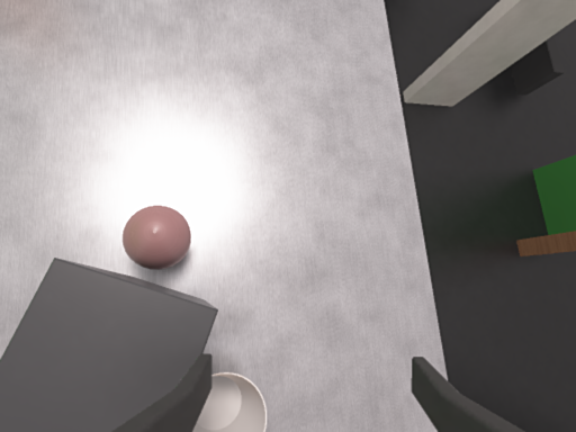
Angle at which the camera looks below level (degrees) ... 70°
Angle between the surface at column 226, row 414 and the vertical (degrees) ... 90°
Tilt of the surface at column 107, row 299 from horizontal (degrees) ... 0°
